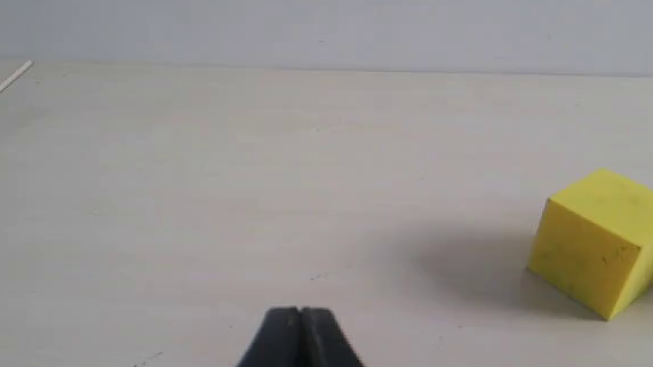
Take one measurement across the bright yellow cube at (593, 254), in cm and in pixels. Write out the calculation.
Actual span ≈ 8.4 cm
Edge pixels: (567, 295), (639, 184)
Span in the image = √((639 − 567)² + (295 − 184)²) = 132 px
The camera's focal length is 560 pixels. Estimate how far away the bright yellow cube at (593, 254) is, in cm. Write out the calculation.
Depth = focal length × actual span / span in the image = 560 × 8.4 / 132 = 35.6 cm
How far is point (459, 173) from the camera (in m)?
0.486
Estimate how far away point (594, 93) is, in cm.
61.4
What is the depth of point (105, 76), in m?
0.652
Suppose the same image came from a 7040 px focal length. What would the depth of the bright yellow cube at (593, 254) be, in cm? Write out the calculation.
Depth = focal length × actual span / span in the image = 7040 × 8.4 / 132 = 448.0 cm
